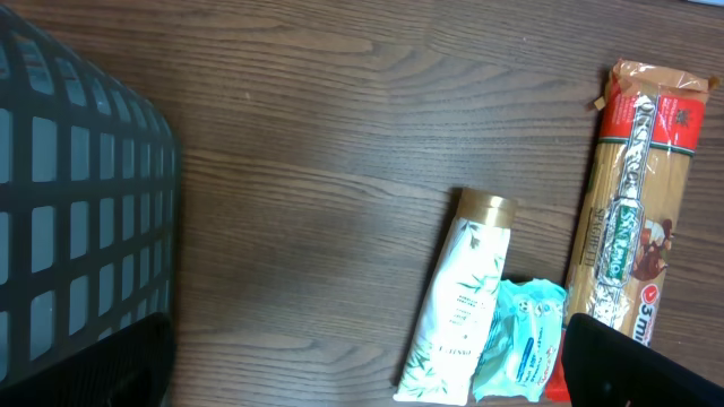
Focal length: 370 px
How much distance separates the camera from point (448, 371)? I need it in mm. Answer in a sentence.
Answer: Point (448, 371) sits about 332mm away.
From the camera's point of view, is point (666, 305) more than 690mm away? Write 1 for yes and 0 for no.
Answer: 0
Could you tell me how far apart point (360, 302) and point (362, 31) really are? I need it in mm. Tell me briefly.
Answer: About 250mm apart.
